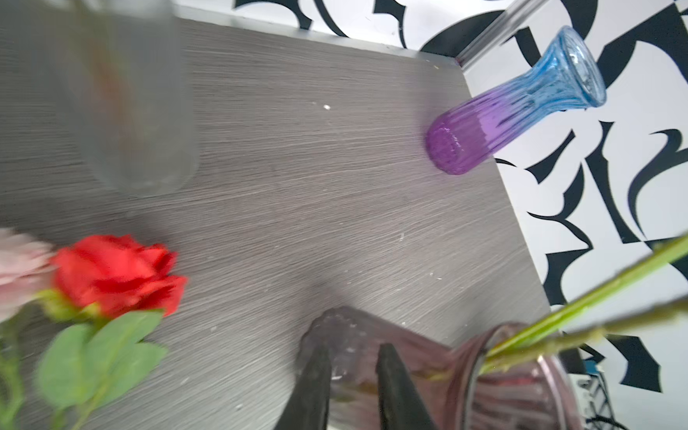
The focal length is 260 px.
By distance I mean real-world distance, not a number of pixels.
distance from point x=374, y=157 to point x=557, y=253 is roughly 0.486 m
Of point x=304, y=86 and point x=386, y=392, the more remote from the camera is point x=304, y=86.
Comparing point x=374, y=157 with point x=46, y=194, the object at greater depth is point x=374, y=157.
In the depth comparison of point x=356, y=60 and point x=557, y=253, the closer one is point x=356, y=60.
In this image, the depth of point x=589, y=137 is roughly 0.485 m.
